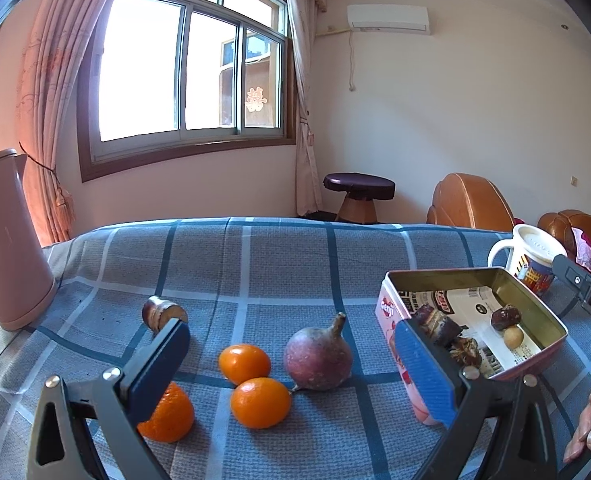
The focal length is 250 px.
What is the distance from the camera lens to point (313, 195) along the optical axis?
240.3 cm

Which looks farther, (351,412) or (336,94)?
(336,94)

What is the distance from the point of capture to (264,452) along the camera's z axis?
0.374 ft

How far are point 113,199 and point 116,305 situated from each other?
935mm

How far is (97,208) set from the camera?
0.818 meters

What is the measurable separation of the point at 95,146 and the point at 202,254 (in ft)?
3.318

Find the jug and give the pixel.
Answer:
(6, 241)

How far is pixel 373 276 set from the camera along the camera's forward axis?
287 millimetres

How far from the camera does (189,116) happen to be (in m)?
1.263

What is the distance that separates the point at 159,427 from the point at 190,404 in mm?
29

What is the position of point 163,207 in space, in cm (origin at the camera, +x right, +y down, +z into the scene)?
(-69.2, -17.7, 116.1)

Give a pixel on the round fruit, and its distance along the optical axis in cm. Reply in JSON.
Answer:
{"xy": [317, 358], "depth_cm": 15.0}

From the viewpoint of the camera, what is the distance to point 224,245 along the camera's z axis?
0.965 ft

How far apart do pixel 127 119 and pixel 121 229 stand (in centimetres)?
102.6

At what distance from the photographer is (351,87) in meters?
2.045

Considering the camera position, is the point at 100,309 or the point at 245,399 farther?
the point at 100,309

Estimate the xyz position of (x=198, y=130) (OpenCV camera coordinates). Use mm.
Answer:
(-582, -671, 1306)

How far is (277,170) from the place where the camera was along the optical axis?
2.049 meters

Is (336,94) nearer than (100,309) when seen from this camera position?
No

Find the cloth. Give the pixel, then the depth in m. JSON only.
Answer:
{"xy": [282, 257], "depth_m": 0.292}
